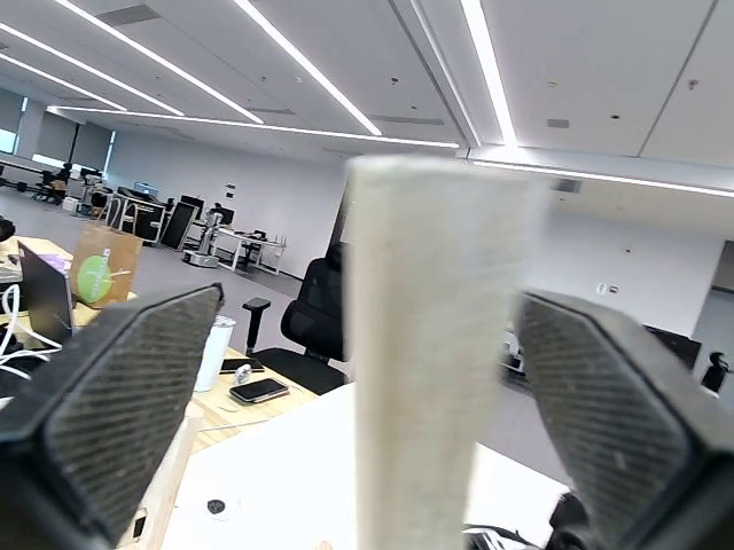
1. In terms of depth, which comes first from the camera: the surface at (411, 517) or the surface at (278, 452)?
The surface at (411, 517)
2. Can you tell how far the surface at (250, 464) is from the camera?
Around 63.9cm
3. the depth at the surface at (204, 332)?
Around 8.8cm
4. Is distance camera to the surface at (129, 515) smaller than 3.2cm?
No
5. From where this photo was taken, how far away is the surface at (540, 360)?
Around 7.8cm
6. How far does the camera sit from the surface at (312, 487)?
Around 62.7cm
